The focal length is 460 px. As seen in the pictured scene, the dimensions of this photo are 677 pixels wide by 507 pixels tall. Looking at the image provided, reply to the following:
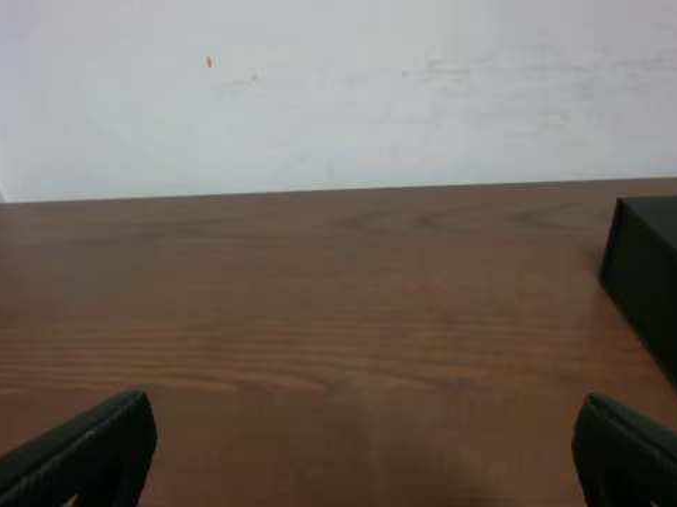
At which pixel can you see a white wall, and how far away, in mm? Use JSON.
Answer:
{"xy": [371, 85], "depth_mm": 561}

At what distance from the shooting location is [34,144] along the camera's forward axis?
2.086 ft

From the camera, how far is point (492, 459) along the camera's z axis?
26.4 cm

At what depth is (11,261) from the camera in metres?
0.53

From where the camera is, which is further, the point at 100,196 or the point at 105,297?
the point at 100,196

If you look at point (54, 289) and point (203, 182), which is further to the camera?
point (203, 182)

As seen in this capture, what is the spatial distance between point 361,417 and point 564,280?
9.20 inches

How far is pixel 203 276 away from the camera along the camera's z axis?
1.526 ft

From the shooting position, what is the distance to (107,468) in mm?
82

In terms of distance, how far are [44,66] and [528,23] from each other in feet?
1.93

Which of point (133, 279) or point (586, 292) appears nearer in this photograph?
point (586, 292)

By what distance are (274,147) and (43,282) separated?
30.6cm

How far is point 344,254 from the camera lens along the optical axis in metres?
0.48

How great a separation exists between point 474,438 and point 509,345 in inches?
3.59

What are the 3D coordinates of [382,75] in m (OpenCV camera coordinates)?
(0.055, -0.217, 0.554)

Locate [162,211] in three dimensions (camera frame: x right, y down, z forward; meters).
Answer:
(-0.231, -0.055, 0.615)

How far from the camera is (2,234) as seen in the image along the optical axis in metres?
0.60

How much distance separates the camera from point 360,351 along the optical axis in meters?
0.35
